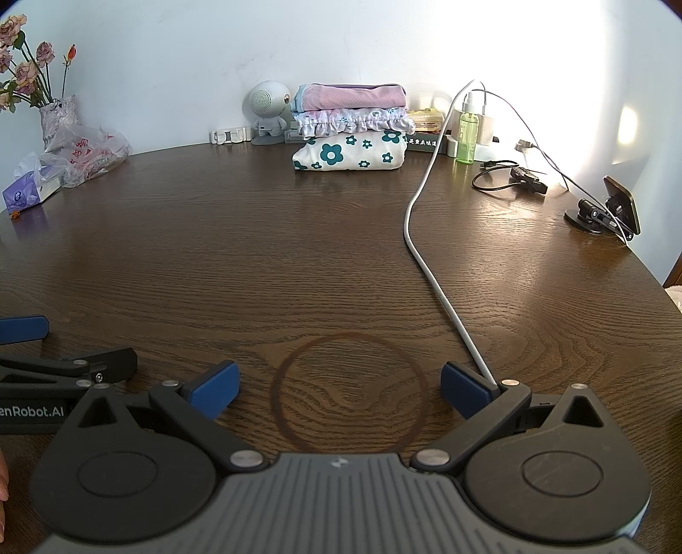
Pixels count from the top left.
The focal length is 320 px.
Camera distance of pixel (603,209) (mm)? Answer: Around 313 mm.
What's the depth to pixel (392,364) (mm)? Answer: Around 167 mm.
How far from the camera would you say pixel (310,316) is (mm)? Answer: Around 196 mm.
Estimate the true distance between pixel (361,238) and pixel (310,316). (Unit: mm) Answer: Around 104 mm.
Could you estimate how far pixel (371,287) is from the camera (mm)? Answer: Around 219 mm.
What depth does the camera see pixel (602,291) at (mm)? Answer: Around 219 mm.
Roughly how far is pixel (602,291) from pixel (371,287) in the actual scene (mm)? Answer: Around 217 mm.
